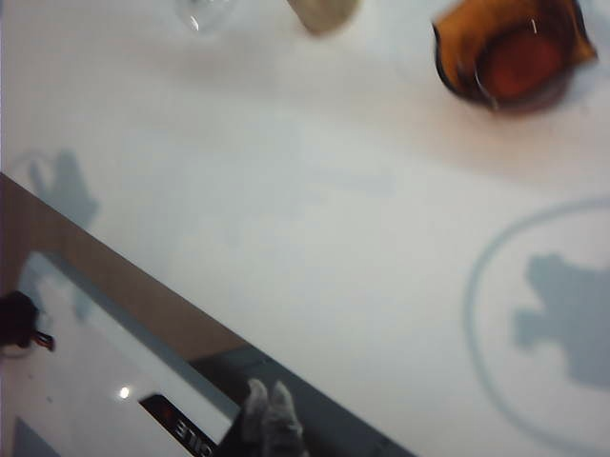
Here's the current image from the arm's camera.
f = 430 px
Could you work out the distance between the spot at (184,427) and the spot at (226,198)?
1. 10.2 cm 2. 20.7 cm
2. 20.7 cm
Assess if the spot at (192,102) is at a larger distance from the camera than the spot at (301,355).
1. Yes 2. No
1. Yes
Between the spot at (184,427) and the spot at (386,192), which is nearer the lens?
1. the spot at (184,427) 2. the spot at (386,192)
2. the spot at (386,192)
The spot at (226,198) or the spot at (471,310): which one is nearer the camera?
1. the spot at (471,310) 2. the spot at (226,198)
1. the spot at (471,310)
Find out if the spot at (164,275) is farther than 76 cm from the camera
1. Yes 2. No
2. No
